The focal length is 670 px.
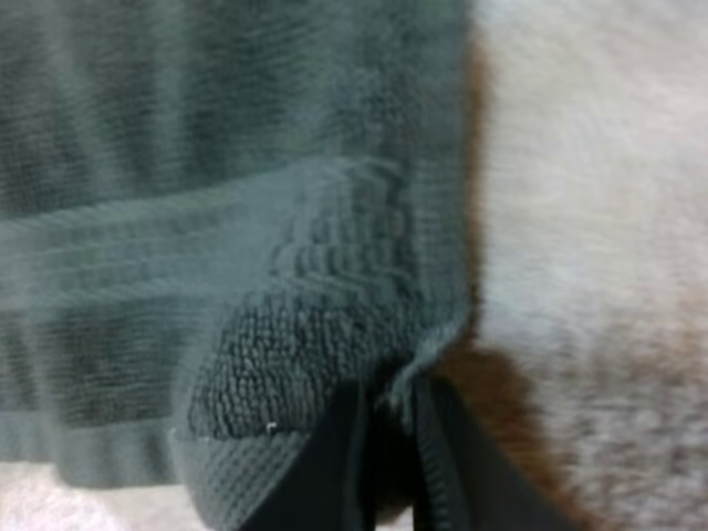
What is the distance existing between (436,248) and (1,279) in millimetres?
113

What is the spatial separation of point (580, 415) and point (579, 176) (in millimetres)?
42

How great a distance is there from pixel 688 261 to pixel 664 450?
1.27 inches

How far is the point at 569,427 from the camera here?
0.122 meters

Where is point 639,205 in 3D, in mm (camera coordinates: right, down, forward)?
(45, -11, 110)

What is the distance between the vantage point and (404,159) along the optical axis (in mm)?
116

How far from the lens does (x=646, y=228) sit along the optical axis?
0.110 m

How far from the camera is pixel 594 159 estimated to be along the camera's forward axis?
0.371ft

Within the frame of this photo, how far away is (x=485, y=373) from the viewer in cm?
11.8

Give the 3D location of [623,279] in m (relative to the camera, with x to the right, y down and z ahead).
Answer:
(0.044, 0.001, 0.113)

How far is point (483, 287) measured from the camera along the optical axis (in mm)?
116

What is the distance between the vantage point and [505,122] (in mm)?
119

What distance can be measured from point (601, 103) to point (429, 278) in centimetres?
4.0

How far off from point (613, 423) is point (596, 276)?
0.026m

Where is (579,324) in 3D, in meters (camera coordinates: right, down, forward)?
(0.038, 0.009, 0.118)

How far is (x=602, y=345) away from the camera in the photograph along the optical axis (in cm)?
11.7

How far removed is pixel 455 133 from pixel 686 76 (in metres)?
0.036

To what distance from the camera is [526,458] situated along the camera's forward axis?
0.125 metres
